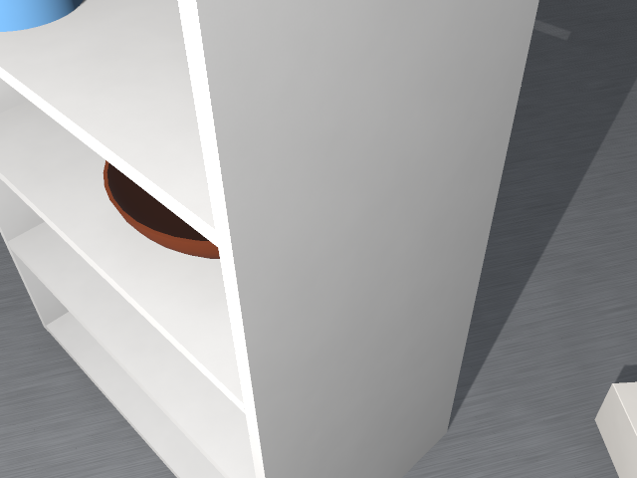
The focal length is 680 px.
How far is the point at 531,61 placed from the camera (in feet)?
4.362

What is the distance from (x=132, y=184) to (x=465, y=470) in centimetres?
45.3

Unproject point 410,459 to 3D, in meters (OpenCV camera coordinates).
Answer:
(0.094, 0.226, 0.704)

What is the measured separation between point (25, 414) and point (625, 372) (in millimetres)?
697

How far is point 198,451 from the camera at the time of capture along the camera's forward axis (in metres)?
0.725

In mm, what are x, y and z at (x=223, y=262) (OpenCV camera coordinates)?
(-47, 11, 333)

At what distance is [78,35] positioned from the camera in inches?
18.52

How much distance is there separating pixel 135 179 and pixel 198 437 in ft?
0.946

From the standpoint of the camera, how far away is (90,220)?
0.552 metres

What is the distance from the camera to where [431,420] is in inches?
27.14

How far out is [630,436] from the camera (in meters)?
0.683

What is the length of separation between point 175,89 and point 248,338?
162 mm

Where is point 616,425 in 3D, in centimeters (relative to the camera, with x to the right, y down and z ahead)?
(30.5, 19.1, 71.1)

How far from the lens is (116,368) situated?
0.804m

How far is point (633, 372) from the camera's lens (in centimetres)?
80.7

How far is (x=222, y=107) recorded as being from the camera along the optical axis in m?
0.269

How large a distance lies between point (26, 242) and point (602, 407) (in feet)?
2.148
